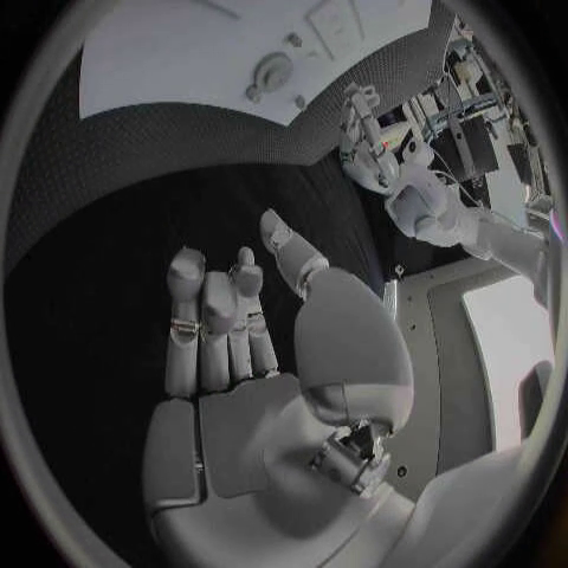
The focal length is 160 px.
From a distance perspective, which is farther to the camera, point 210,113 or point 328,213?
point 328,213

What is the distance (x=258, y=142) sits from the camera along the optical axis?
0.33m

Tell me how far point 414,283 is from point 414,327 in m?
0.77

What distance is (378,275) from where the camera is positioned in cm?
215.7

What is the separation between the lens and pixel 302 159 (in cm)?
56.7

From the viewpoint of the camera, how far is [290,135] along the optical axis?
36.9 centimetres

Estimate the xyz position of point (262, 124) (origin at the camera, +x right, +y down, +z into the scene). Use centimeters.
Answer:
(-3.8, -27.3, 27.6)

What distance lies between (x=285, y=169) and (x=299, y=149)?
70.6 cm

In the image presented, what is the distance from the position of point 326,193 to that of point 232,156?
53.20 inches

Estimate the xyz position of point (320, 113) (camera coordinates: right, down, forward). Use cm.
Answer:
(10.5, -35.7, 31.6)

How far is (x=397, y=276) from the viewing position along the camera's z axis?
2.36m

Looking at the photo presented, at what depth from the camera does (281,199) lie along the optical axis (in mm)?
1020

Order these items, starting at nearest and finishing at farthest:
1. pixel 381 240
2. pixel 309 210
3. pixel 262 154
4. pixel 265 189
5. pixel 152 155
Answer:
pixel 152 155, pixel 262 154, pixel 265 189, pixel 309 210, pixel 381 240

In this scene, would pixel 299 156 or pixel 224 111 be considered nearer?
pixel 224 111

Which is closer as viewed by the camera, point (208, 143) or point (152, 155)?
point (152, 155)

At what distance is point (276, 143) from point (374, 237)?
2571mm

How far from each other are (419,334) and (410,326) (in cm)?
18.9

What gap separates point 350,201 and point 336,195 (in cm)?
41.1

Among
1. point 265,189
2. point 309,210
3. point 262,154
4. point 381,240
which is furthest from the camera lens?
point 381,240

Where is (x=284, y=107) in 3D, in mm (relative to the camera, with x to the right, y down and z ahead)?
(10, -286, 246)

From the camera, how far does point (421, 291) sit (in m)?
1.82

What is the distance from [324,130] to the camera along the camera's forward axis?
414 mm

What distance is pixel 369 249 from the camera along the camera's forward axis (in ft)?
6.73
